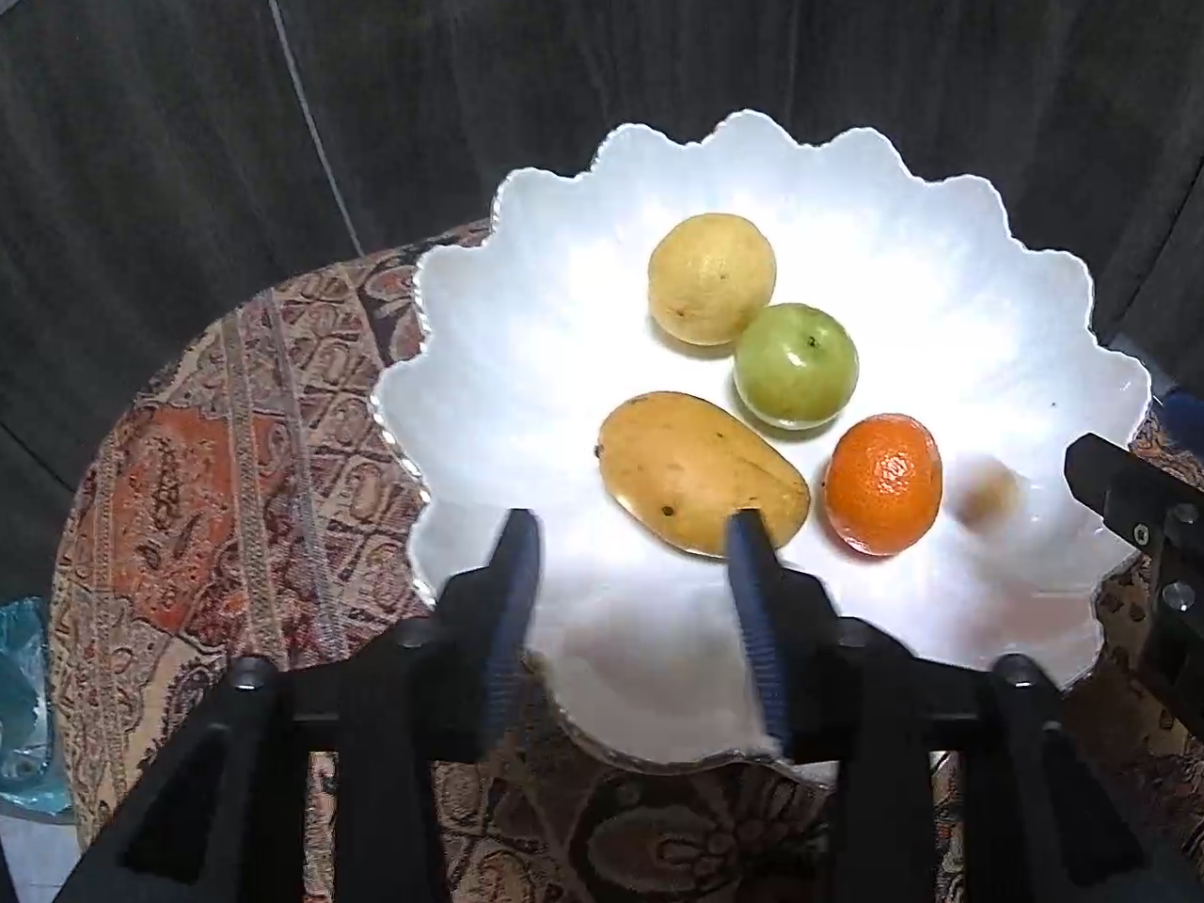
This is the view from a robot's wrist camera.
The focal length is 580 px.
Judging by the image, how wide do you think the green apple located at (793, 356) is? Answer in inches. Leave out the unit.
1.8
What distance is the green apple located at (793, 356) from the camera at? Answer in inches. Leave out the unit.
7.8
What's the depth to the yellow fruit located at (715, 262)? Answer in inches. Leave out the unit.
8.7
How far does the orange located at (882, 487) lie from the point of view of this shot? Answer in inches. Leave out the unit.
6.6
